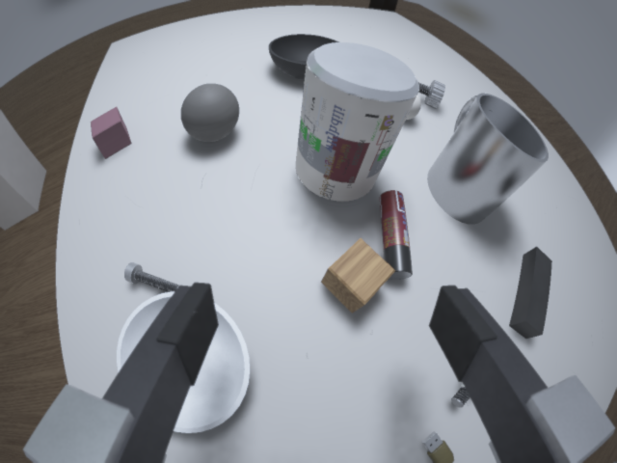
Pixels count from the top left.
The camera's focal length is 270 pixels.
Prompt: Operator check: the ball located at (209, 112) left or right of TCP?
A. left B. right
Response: A.

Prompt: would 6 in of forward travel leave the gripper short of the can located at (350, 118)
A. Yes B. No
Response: B.

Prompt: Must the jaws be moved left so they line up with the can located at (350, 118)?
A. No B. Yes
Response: A.

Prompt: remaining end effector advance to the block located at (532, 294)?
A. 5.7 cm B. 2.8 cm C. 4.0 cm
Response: A.

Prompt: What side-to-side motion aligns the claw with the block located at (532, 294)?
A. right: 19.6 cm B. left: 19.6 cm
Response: A.

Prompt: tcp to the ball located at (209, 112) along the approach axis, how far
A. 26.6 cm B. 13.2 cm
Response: B.

